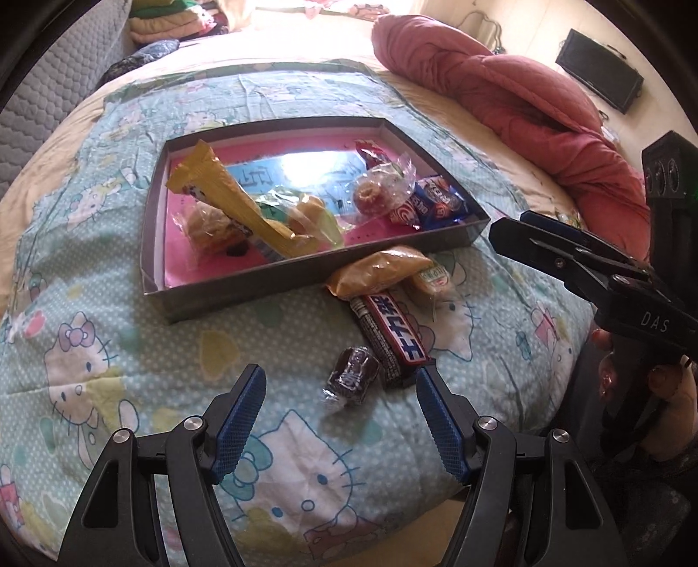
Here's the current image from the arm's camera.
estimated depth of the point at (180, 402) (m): 0.130
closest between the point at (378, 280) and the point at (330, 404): point at (330, 404)
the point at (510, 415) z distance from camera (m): 0.171
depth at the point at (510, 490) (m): 0.045
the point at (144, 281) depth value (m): 0.134
